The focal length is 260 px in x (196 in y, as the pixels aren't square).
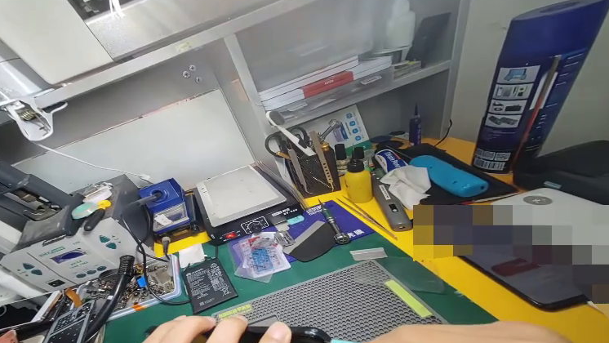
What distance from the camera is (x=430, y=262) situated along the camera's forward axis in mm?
331

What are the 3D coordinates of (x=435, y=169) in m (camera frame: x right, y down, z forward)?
(0.176, 0.002, 0.447)

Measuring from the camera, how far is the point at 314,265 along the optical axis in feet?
1.12

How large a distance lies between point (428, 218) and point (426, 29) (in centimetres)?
36.5

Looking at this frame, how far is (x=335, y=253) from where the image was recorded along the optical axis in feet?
1.17

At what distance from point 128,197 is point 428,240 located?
1.590ft

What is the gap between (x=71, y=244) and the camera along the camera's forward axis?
0.959 feet

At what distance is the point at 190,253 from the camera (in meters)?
0.39

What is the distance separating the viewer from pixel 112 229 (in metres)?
0.32

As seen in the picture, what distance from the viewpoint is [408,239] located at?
1.218 feet

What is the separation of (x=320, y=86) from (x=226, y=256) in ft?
1.17

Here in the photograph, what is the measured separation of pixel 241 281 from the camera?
1.051 ft

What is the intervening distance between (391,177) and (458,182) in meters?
0.08

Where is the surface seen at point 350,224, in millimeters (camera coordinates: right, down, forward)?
(64, 104, 403)

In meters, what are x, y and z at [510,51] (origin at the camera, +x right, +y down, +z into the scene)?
(0.202, -0.160, 0.379)

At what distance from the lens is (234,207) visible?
1.342ft

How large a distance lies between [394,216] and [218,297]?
27.3cm
